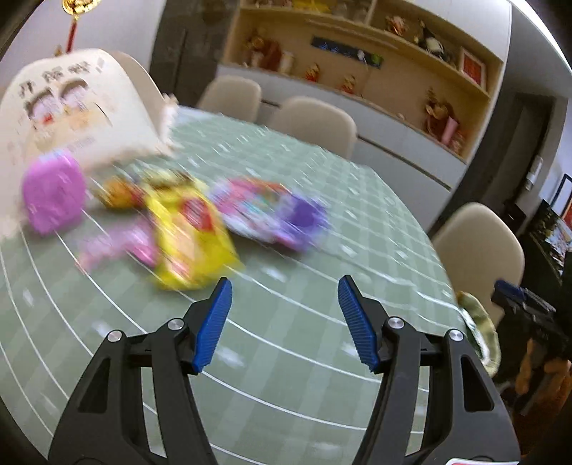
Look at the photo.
When you look at this picture and think about how far things are from the camera, which would you say is nearer, the spot at (308, 105) or the spot at (392, 210)?
Going with the spot at (392, 210).
Looking at this photo, what's the depth of the spot at (165, 183)?
Looks like 237 mm.
When you look at this picture and think about how far things are from the camera, which would you say is nearer, the spot at (143, 122) or the spot at (133, 346)?
The closer one is the spot at (133, 346).
Quick sanity check: the spot at (428, 78) more than 400 mm out from the camera? Yes or no?
Yes.
What's the distance from my viewpoint to the spot at (436, 322)?
The spot at (436, 322) sits about 223 mm away.
